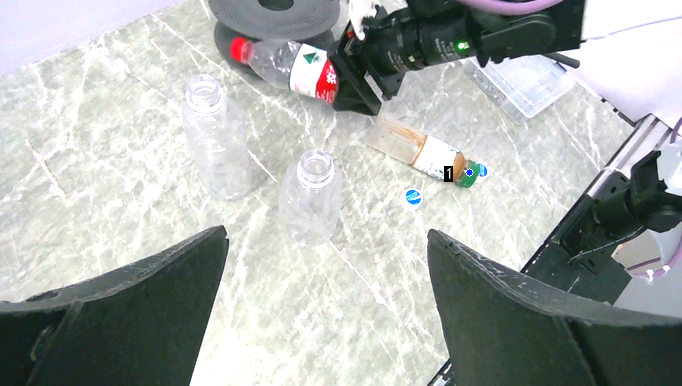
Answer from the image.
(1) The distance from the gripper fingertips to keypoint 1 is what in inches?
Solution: around 16.4 inches
